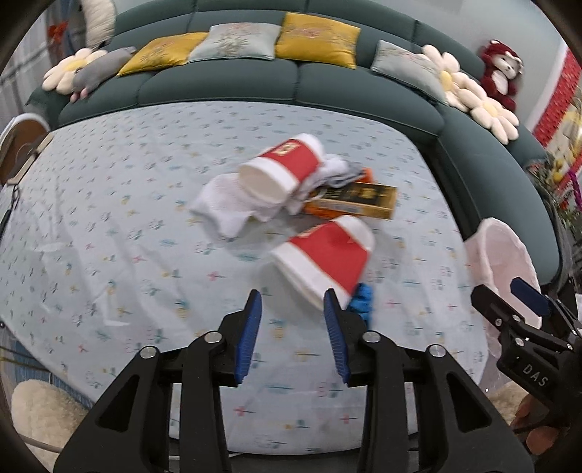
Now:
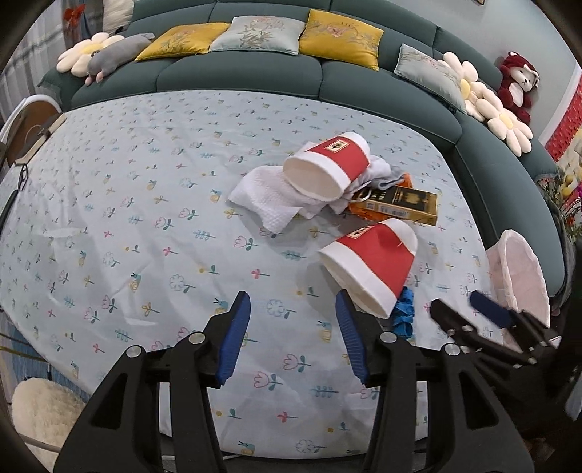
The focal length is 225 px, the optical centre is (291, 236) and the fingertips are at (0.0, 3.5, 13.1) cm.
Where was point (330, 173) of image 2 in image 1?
[274, 176]
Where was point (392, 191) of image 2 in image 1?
[348, 187]
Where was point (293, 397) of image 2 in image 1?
[248, 393]
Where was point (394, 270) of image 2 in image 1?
[345, 267]
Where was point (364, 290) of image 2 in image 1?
[311, 288]
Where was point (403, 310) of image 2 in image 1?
[359, 307]
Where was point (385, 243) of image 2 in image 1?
[334, 241]
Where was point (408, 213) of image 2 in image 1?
[361, 208]
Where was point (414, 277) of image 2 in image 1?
[376, 273]
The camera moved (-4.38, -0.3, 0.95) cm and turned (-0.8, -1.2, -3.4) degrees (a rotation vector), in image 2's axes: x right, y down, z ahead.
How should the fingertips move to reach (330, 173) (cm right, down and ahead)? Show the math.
Same point in image 1: (274, 176)
Lens distortion: small
Corrected for the turn = (274, 176) rotated by (0.8, 1.2, 3.4) degrees = (282, 172)
Shift in x = 282 - 330 = -48 px
Pixels from centre = 282 - 291 = -9 px
Depth = (focal length * move right - pixels from centre * move ahead) / shift = (225 * (-4.38) - (-9) * 0.95) / (-48) = (-985.5 - (-8.55)) / (-48) = -976.95 / (-48) = 20.4 cm
Right of the camera ≈ 3.6 cm
Down from the camera ≈ -6.0 cm
From the fingertips = (right, down, depth) - fingertips = (3.6, -6.0, 20.4) - (0.0, 3.5, 13.1) = (3.6, -9.5, 7.3) cm
Between the fingers? no
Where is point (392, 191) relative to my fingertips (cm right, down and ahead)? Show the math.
Same point in image 1: (348, 187)
Lens distortion: too large to triangulate
Depth ≈ 24.1 cm
Right of the camera ≈ 11.8 cm
Down from the camera ≈ -5.3 cm
From the fingertips = (right, down, depth) - fingertips = (11.8, -5.3, 24.1) - (0.0, 3.5, 13.1) = (11.8, -8.8, 11.0) cm
Between the fingers? no
